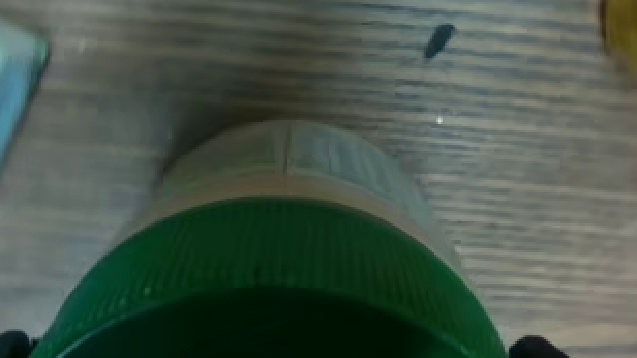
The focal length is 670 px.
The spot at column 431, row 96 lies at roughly 14.8cm from the camera.
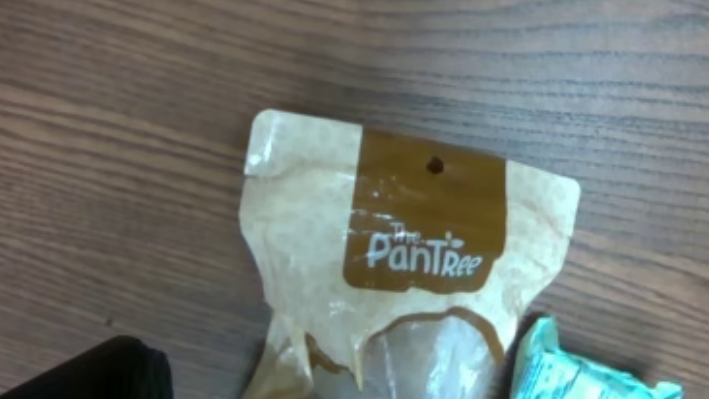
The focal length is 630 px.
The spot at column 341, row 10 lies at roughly 29.5cm from the camera.
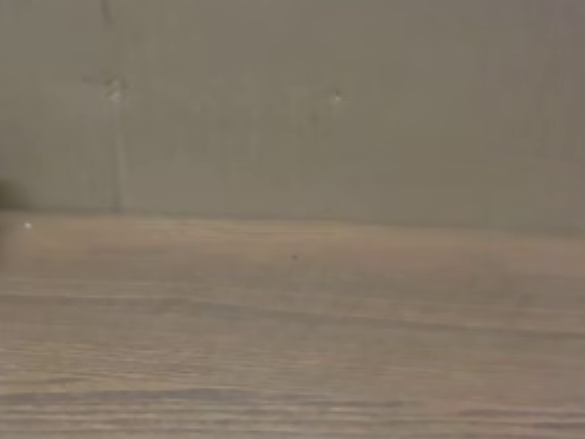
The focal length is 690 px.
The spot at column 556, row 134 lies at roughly 60.1cm from the camera.
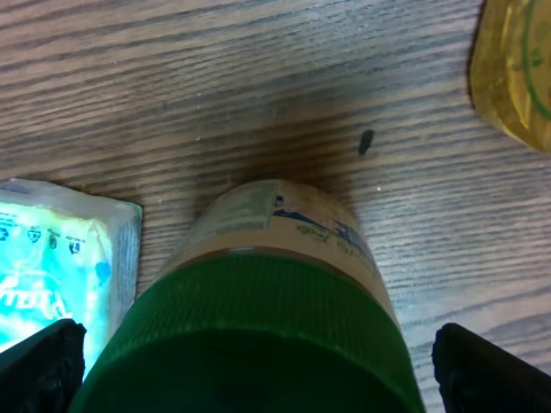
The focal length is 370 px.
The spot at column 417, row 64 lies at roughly 11.9cm from the camera.
